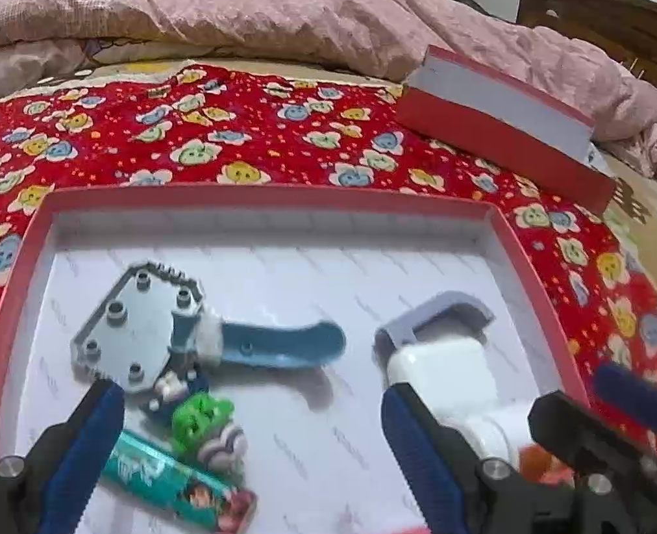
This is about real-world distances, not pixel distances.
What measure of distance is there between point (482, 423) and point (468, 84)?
1.670ft

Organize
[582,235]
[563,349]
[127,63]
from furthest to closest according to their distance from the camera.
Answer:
[127,63], [582,235], [563,349]

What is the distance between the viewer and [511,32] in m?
0.71

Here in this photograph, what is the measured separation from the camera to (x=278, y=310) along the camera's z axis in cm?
20.2

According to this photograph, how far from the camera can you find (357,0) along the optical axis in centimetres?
63.8

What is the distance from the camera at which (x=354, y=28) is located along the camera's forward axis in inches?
24.95

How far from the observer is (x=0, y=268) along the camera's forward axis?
0.17 meters

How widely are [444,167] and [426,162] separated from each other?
0.062 ft

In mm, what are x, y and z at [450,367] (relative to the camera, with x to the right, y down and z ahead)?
(60, 47, 180)

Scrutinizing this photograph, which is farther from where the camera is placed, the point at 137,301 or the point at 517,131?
the point at 517,131

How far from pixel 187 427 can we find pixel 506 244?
0.728 feet

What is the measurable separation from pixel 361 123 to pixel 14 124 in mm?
400

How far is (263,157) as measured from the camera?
30.6 cm

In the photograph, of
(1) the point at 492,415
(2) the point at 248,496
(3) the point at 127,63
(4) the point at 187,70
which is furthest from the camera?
(3) the point at 127,63

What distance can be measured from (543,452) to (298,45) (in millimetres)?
674

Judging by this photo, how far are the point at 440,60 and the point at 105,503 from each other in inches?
24.28

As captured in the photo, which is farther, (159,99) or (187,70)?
(187,70)

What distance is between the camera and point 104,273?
7.42 inches

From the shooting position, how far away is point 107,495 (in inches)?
4.80

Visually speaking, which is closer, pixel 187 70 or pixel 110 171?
pixel 110 171

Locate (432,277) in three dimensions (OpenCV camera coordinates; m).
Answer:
(0.066, 0.006, 0.245)

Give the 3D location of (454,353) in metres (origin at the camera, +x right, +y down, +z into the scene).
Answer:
(0.063, 0.041, 0.186)

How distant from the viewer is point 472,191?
348mm
